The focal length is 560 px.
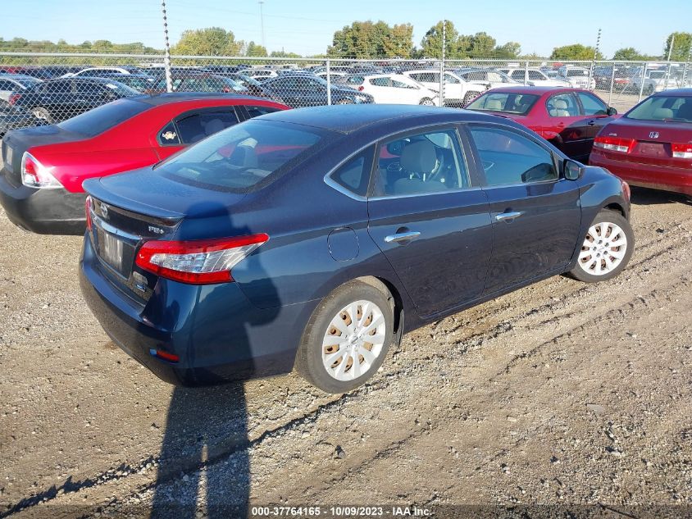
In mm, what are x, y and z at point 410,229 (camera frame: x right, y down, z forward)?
(384, -181, 3321)

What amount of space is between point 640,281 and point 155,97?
17.4 ft

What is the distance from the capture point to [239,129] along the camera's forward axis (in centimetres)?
384

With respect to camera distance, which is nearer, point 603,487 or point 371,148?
point 603,487

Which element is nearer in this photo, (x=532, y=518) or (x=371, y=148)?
(x=532, y=518)

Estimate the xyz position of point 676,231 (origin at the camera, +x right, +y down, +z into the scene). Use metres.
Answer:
(3.94, -0.33, 6.63)

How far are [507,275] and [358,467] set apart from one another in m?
1.93

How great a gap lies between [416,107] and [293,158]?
51.1 inches

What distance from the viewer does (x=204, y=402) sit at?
326 cm

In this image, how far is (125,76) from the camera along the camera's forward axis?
14.8 metres

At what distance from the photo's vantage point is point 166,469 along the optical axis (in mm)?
2708

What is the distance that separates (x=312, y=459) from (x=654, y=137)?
6.33 metres

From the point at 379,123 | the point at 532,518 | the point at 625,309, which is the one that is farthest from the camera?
the point at 625,309

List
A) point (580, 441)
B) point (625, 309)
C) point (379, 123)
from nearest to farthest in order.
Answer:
point (580, 441) → point (379, 123) → point (625, 309)

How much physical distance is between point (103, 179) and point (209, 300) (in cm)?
133

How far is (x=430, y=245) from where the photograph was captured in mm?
3428

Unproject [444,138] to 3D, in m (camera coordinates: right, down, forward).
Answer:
(0.66, -0.80, 3.72)

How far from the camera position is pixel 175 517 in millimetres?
2413

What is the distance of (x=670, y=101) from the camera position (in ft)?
25.1

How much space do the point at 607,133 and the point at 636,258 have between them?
2.57m

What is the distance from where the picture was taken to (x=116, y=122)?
18.3 ft

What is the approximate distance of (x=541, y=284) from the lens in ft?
16.5

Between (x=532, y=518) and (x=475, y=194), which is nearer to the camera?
(x=532, y=518)
